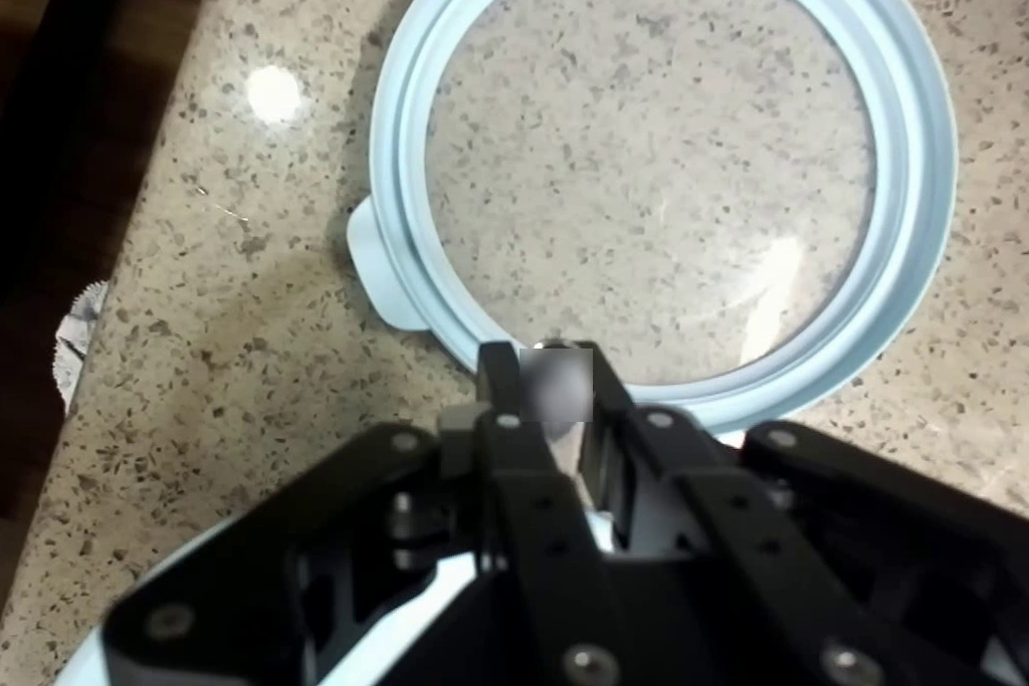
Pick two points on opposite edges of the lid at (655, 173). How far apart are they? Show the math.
Physical span ~ 15.1 cm
Endpoints: (427, 173), (871, 173)
Span in pixels = 871 - 427 = 444 px
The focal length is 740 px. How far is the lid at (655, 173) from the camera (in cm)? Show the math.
Depth = focal length * physical span / span in pixels = 740 * 15.1 / 444 = 25.2 cm
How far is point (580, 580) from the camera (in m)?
0.08
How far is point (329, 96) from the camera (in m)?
0.25
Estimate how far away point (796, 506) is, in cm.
11.5
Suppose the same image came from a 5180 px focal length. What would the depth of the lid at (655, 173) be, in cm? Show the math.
Depth = focal length * physical span / span in pixels = 5180 * 15.1 / 444 = 176.2 cm
